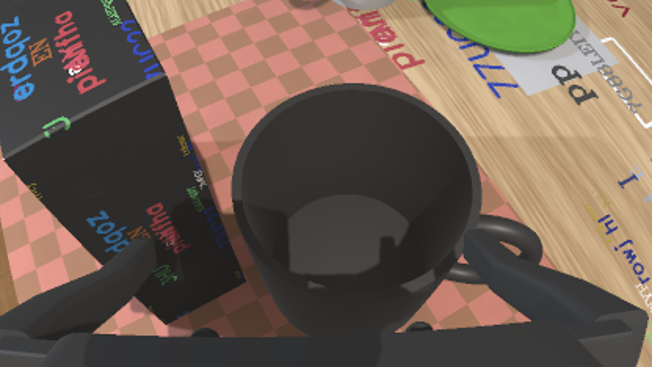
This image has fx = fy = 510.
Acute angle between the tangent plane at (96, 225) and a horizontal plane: 90°
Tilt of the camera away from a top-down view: 30°
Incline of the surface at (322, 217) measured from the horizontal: 0°
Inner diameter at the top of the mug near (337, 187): 8.9 centimeters
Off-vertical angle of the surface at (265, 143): 2°
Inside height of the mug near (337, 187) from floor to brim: 8.4 centimeters
